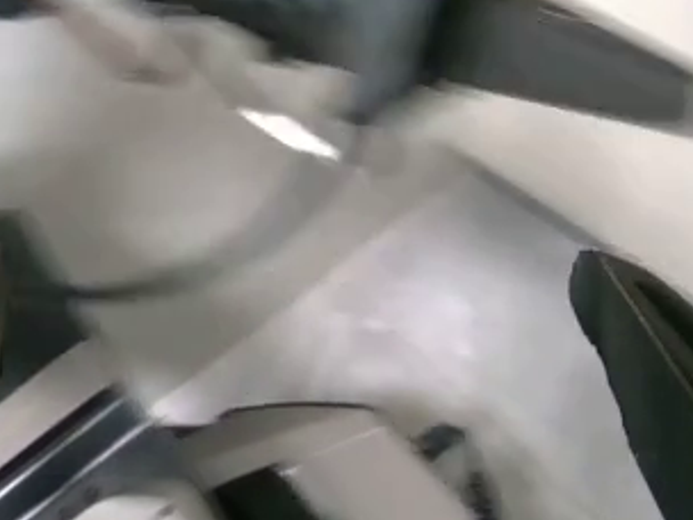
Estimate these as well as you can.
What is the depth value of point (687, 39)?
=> 61.3cm
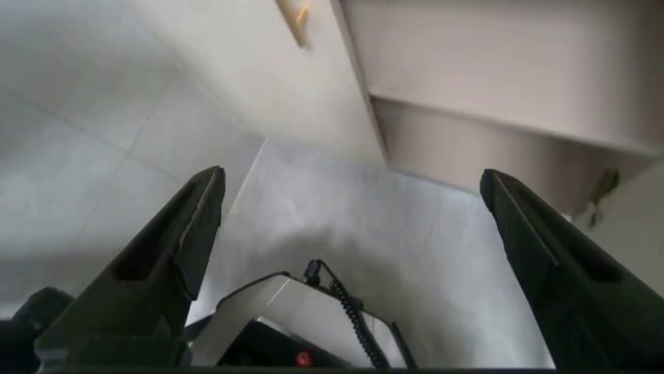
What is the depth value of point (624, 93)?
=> 45.0cm
